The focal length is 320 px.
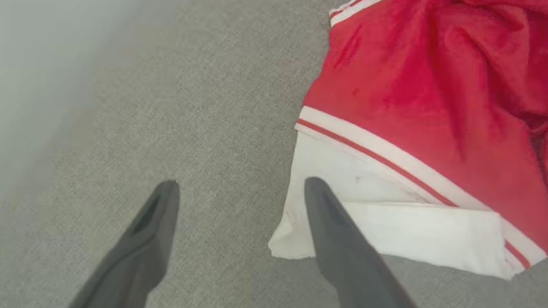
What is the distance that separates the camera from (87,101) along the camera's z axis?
0.946 feet

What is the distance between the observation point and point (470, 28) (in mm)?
196

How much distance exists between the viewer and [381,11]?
0.235m

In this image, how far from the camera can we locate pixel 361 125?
213 mm

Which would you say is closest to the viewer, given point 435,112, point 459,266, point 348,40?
point 459,266

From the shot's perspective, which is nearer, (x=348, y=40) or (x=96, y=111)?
(x=348, y=40)

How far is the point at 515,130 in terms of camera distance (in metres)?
0.179

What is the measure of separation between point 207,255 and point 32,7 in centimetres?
35.3

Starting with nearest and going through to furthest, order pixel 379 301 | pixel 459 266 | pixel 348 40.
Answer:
pixel 379 301 < pixel 459 266 < pixel 348 40

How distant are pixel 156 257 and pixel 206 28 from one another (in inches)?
9.50

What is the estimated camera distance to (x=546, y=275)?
18.9 cm

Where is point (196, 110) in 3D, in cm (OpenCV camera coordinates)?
(-6.3, -3.5, 25.4)

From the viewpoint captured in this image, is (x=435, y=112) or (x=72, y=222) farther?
(x=72, y=222)

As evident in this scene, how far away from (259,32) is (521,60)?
177 mm

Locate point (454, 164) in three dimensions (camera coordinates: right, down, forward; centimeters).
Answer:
(11.0, 0.6, 19.7)

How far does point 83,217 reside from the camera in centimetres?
25.1

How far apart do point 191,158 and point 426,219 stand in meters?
0.166

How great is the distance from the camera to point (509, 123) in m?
0.181

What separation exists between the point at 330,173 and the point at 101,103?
0.215 meters

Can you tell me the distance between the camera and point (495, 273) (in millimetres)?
174

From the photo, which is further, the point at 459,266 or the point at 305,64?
the point at 305,64

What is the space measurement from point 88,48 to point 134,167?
0.276 meters

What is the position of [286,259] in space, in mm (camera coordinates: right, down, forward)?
(8, 71, 210)
